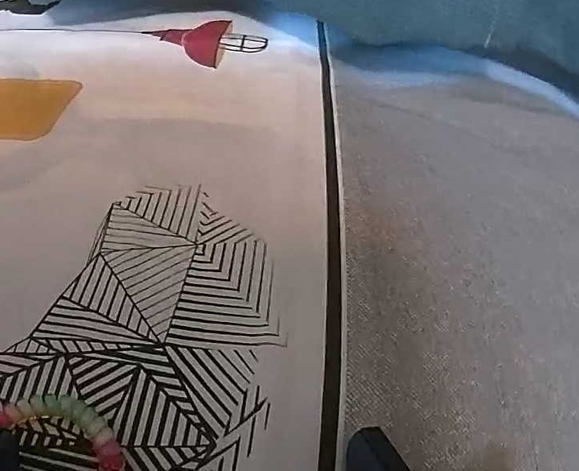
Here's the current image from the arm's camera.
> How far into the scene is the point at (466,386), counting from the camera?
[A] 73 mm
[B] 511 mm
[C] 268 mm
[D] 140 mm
D
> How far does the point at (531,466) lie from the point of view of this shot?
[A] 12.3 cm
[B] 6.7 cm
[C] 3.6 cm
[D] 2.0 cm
A
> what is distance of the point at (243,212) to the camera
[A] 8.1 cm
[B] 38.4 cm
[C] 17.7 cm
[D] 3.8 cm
C
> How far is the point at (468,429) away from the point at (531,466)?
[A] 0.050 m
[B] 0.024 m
B
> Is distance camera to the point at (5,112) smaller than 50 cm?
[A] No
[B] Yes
B
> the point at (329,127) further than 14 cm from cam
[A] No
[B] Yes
B
